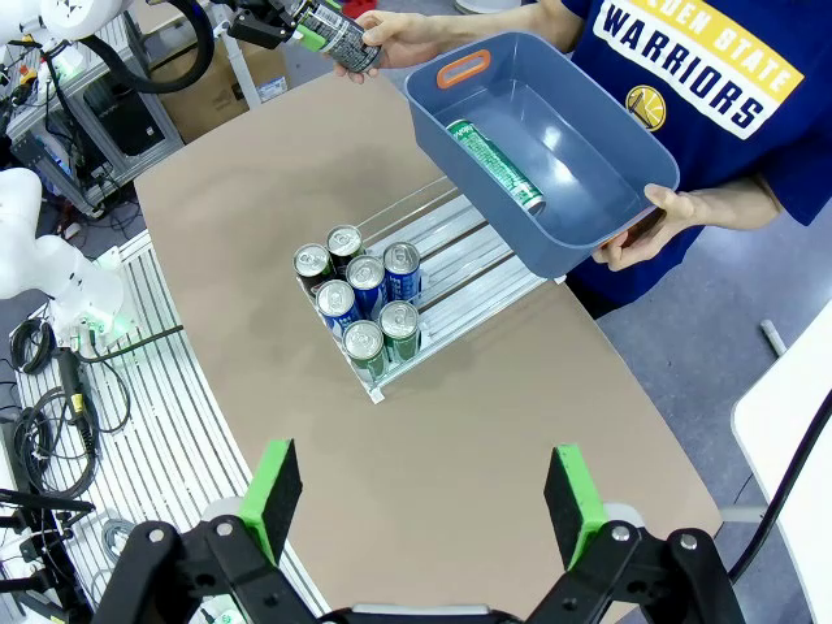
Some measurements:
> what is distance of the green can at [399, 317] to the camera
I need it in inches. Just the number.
23.5
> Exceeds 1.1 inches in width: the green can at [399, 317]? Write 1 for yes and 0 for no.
1
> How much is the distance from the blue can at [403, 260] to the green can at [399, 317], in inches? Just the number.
3.3
